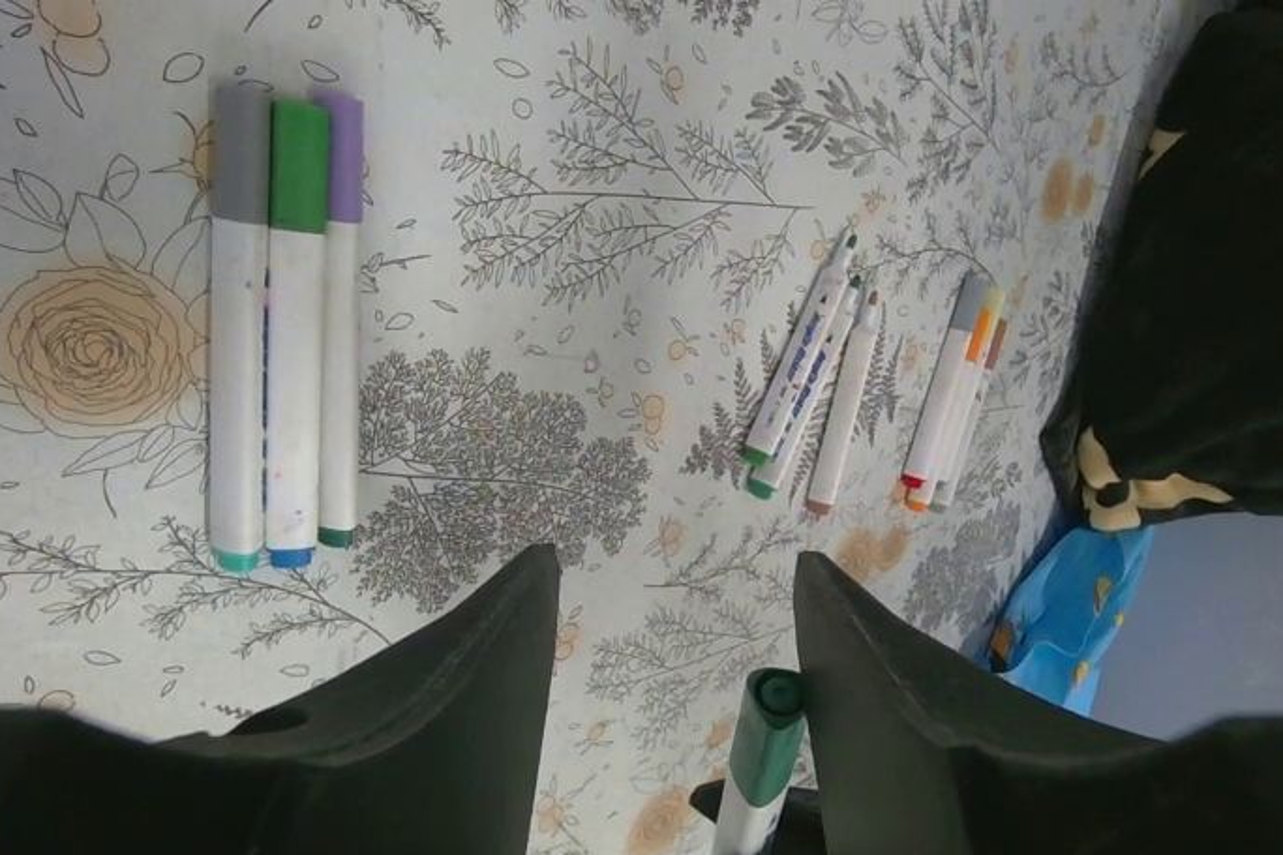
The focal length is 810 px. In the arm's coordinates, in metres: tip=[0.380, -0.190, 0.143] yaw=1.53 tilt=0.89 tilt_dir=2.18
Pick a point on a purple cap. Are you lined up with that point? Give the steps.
Purple cap: pixel (338, 102)
Spot straight below the gripper: (367, 400)
Error right in the image ≈ 0.000 m
Error up in the image ≈ 0.081 m
Image right, in the arm's axes = (cos(yaw), sin(yaw)) = (cos(1.53), sin(1.53)) = (0.041, 0.999)
Image up, in the arm's axes = (-sin(yaw), cos(yaw)) = (-0.999, 0.041)
Move = error right * image right + error up * image up = 0.000 * (0.041, 0.999) + 0.081 * (-0.999, 0.041) = (-0.081, 0.003) m
Goal = tip + move = (0.380, -0.190) + (-0.081, 0.003) = (0.299, -0.187) m
Distance to move = sqrt((-0.081)^2 + 0.003^2) = 0.081 m
Lined up (within 0.02 m)? 0.081 >= 0.02, so no
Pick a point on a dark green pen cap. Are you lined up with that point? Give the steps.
Dark green pen cap: pixel (762, 758)
Spot straight below the gripper: (367, 400)
Error right in the image ≈ -0.004 m
Error up in the image ≈ -0.028 m
Image right, in the arm's axes = (cos(yaw), sin(yaw)) = (cos(1.53), sin(1.53)) = (0.041, 0.999)
Image up, in the arm's axes = (-sin(yaw), cos(yaw)) = (-0.999, 0.041)
Move = error right * image right + error up * image up = -0.004 * (0.041, 0.999) + (-0.028) * (-0.999, 0.041) = (0.028, -0.005) m
Goal = tip + move = (0.380, -0.190) + (0.028, -0.005) = (0.408, -0.195) m
Distance to move = sqrt(0.028^2 + (-0.005)^2) = 0.028 m
Lined up (within 0.02 m)? 0.028 >= 0.02, so no
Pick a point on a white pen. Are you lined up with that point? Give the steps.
White pen: pixel (861, 338)
Spot straight below the gripper: (367, 400)
Error right in the image ≈ 0.235 m
Error up in the image ≈ -0.016 m (as if seen from straight overhead; perspective puts the point's pixel above the landing spot)
Image right, in the arm's axes = (cos(yaw), sin(yaw)) = (cos(1.53), sin(1.53)) = (0.041, 0.999)
Image up, in the arm's axes = (-sin(yaw), cos(yaw)) = (-0.999, 0.041)
Move = error right * image right + error up * image up = 0.235 * (0.041, 0.999) + (-0.016) * (-0.999, 0.041) = (0.026, 0.234) m
Goal = tip + move = (0.380, -0.190) + (0.026, 0.234) = (0.406, 0.044) m
Distance to move = sqrt(0.026^2 + 0.234^2) = 0.235 m
Lined up (within 0.02 m)? 0.235 >= 0.02, so no
